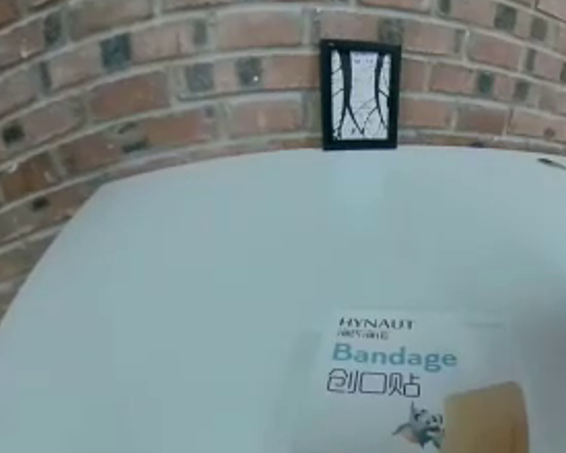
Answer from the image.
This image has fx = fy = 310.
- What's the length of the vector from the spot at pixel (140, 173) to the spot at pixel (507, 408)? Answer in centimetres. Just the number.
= 52.7
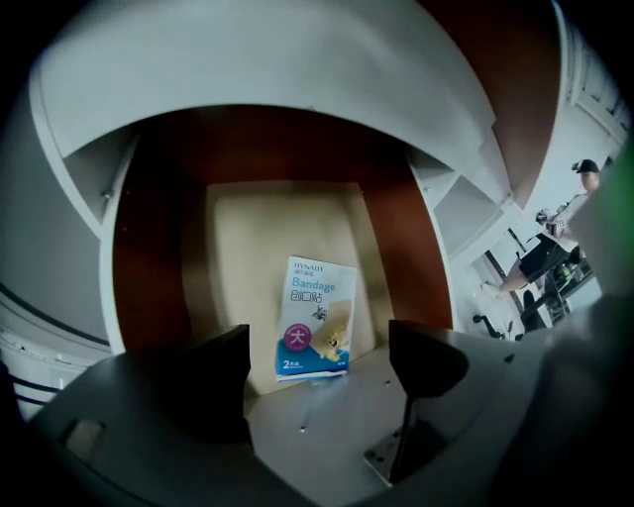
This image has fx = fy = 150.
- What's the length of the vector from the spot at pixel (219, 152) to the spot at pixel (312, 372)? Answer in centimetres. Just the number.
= 25.6
